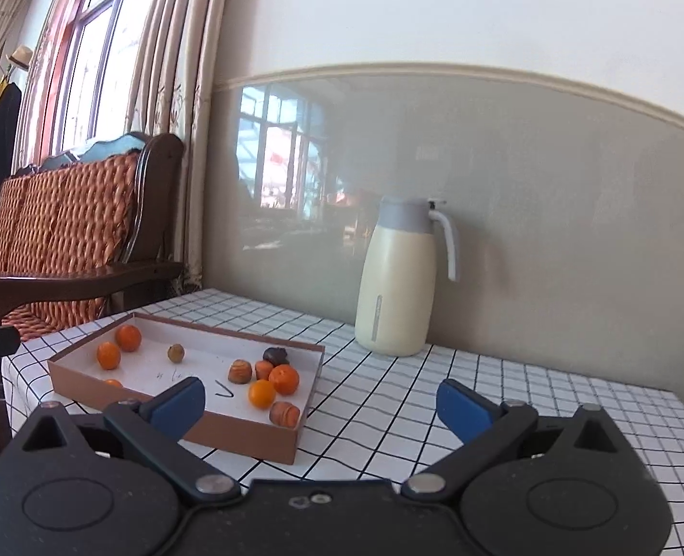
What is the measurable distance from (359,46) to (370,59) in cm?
4.6

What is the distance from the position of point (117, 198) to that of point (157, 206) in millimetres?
120

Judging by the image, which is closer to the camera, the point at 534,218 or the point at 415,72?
the point at 534,218

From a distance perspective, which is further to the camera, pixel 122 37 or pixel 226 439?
pixel 122 37

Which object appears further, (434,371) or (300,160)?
(300,160)

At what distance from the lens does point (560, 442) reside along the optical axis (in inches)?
2.50

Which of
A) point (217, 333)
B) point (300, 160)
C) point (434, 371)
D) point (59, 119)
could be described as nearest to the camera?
point (217, 333)

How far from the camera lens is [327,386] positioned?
19.41 inches

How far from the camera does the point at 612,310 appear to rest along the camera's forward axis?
22.19 inches

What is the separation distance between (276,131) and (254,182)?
13.9 cm

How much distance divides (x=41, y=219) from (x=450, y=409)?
1.483 m

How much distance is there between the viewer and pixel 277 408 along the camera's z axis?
377 millimetres

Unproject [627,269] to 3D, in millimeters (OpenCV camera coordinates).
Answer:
(565, -26, 542)

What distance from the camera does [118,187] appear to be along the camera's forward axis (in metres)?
0.793

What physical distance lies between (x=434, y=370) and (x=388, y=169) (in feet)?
1.338

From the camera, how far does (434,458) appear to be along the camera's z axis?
352mm

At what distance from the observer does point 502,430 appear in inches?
2.87

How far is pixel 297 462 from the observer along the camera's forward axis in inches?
12.81

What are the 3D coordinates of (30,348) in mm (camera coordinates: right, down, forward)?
(-513, 109, 417)

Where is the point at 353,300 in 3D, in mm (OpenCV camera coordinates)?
(25, 50, 787)

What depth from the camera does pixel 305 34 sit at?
2.477 feet

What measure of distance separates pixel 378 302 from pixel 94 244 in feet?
2.498

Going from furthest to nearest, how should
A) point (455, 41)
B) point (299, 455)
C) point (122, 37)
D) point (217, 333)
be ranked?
point (122, 37), point (455, 41), point (217, 333), point (299, 455)
